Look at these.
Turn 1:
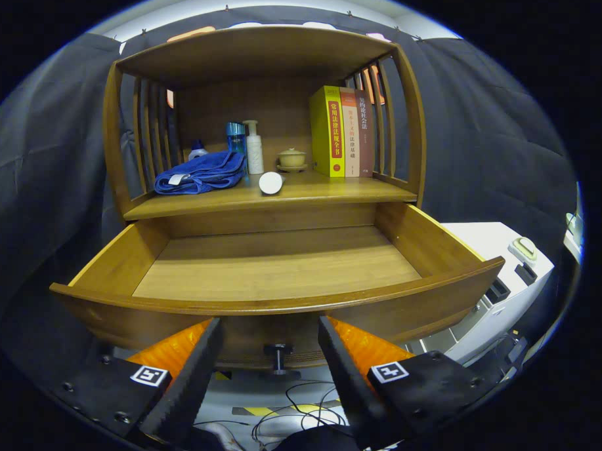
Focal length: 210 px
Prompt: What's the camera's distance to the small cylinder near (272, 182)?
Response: 344 mm

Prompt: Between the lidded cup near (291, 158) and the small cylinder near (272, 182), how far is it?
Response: 261 mm

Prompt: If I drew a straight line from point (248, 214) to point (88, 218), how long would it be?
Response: 730 mm

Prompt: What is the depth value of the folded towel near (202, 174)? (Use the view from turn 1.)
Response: 393 mm

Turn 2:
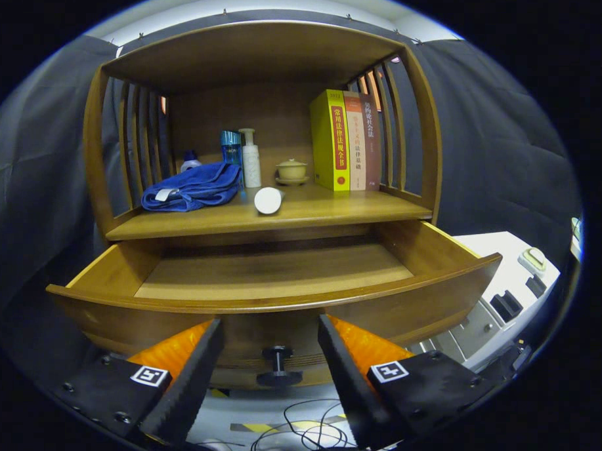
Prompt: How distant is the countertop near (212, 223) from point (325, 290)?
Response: 210 mm

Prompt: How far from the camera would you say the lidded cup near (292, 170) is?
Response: 531 mm

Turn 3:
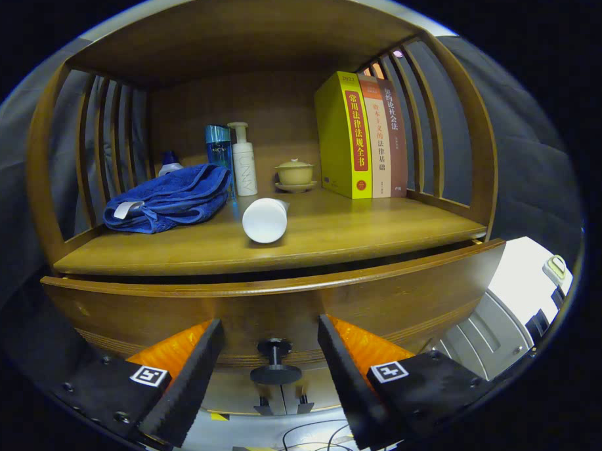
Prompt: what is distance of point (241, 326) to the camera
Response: 120 mm

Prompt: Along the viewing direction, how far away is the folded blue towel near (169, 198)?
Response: 233 mm

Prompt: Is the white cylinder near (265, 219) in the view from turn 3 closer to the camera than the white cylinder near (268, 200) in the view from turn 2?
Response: yes

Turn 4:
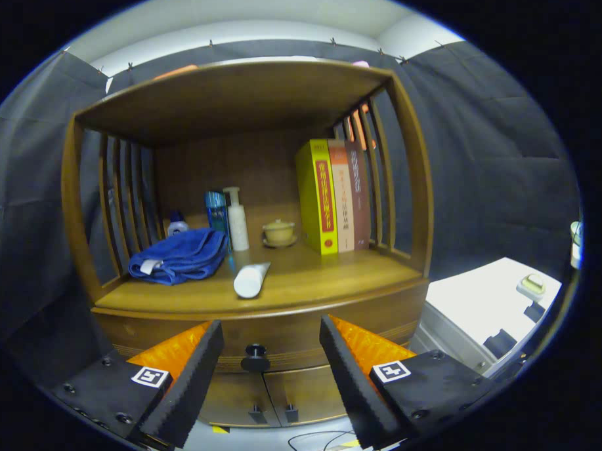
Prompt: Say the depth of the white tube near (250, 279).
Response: 277 mm

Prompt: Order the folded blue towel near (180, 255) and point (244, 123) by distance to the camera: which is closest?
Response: the folded blue towel near (180, 255)

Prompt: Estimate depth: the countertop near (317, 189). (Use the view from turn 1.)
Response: 395 mm

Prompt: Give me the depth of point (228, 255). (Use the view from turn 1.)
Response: 403 mm

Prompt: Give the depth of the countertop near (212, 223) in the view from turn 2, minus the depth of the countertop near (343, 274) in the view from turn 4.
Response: -57 mm

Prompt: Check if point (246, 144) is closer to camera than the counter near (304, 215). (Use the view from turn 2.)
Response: no

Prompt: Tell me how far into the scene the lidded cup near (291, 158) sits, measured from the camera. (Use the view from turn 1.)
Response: 568 mm

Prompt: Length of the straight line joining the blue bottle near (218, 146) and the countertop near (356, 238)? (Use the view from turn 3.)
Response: 350 mm

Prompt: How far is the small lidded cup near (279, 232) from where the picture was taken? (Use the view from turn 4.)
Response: 526 mm

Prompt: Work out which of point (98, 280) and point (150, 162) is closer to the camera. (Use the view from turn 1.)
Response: point (98, 280)

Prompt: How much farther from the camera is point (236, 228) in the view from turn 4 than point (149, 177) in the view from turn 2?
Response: 143 mm

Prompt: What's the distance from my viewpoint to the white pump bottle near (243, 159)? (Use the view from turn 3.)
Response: 424 mm

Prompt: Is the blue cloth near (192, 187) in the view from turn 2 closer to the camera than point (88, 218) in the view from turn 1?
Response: yes

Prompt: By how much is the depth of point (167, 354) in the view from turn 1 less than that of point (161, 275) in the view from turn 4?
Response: 248 mm

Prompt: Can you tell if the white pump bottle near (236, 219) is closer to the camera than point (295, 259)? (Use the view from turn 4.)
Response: no

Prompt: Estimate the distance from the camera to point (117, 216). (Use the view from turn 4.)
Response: 334 mm

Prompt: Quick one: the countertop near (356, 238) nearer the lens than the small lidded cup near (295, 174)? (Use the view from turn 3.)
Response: yes

